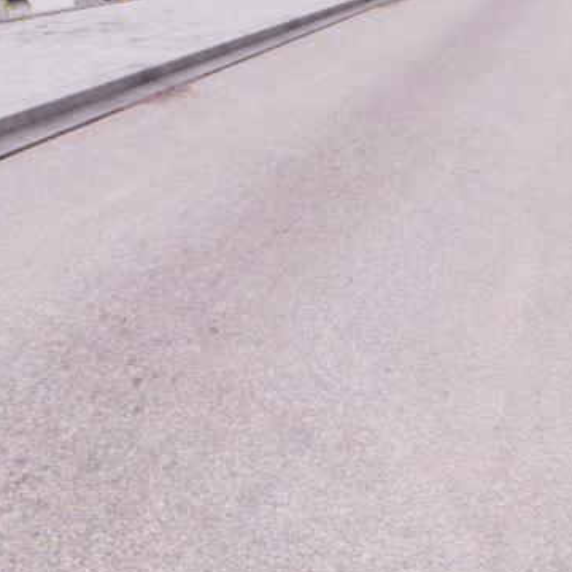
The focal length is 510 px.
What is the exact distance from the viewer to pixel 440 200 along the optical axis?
4.63m

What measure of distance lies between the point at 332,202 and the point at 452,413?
8.62ft

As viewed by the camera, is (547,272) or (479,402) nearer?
(479,402)

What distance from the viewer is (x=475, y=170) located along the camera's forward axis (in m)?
5.13

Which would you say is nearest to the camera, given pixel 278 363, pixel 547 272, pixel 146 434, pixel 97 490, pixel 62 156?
pixel 97 490

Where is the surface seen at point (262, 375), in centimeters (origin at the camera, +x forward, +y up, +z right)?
(299, -52, -11)

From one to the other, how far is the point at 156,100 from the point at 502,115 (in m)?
4.87

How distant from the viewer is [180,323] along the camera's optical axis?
346 centimetres

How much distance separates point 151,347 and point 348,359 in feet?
4.00

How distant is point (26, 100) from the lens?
22.6 feet

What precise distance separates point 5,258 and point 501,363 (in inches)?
148

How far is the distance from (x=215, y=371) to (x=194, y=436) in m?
0.47

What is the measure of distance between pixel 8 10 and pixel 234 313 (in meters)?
12.6

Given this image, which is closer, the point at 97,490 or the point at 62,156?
the point at 97,490

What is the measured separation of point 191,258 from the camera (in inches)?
162

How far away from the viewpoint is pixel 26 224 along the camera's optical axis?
4771 mm

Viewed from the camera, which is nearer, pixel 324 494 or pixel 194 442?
pixel 324 494

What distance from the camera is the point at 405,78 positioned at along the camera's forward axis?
8.27 m

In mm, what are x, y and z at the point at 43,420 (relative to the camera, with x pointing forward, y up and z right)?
(2887, -712, -1242)

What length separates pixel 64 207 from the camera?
5013 millimetres

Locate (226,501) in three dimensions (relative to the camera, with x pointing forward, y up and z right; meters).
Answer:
(2.35, -0.98, -0.26)

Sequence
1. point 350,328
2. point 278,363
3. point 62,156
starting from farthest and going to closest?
point 62,156
point 350,328
point 278,363

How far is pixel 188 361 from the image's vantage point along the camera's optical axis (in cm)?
315
